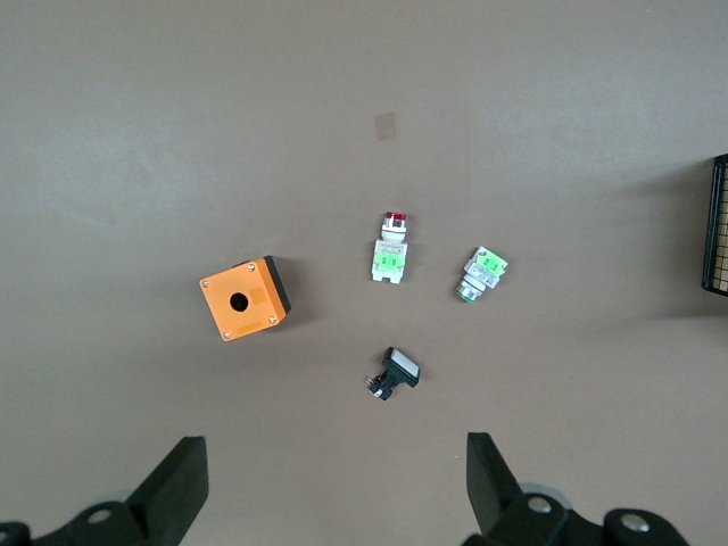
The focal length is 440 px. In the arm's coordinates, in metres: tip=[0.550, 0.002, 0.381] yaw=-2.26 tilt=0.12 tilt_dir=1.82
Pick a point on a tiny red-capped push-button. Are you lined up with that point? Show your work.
Tiny red-capped push-button: pixel (389, 251)
Spot straight below the gripper: (381, 272)
Error right in the image ≈ 0.009 m
Error up in the image ≈ 0.025 m
Image right, in the arm's axes = (cos(yaw), sin(yaw)) = (cos(-2.26), sin(-2.26)) = (-0.636, -0.772)
Image up, in the arm's axes = (-sin(yaw), cos(yaw)) = (0.772, -0.636)
Move = error right × image right + error up × image up = 0.009 × (-0.636, -0.772) + 0.025 × (0.772, -0.636) = (0.014, -0.023) m
Goal = tip + move = (0.550, 0.002) + (0.014, -0.023) = (0.564, -0.021) m
Distance to move = √(0.014² + (-0.023)²) = 0.027 m
Lined up (within 0.02 m)? 0.027 ≥ 0.02, so no
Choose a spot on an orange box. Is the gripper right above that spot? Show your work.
Orange box: pixel (245, 298)
Spot straight below the gripper: (381, 272)
Error right in the image ≈ -0.158 m
Error up in the image ≈ -0.025 m
Image right, in the arm's axes = (cos(yaw), sin(yaw)) = (cos(-2.26), sin(-2.26)) = (-0.636, -0.772)
Image up, in the arm's axes = (-sin(yaw), cos(yaw)) = (0.772, -0.636)
Move = error right × image right + error up × image up = -0.158 × (-0.636, -0.772) + (-0.025) × (0.772, -0.636) = (0.081, 0.138) m
Goal = tip + move = (0.550, 0.002) + (0.081, 0.138) = (0.631, 0.140) m
Distance to move = √(0.081² + 0.138²) = 0.160 m
Lined up (within 0.02 m)? 0.160 ≥ 0.02, so no
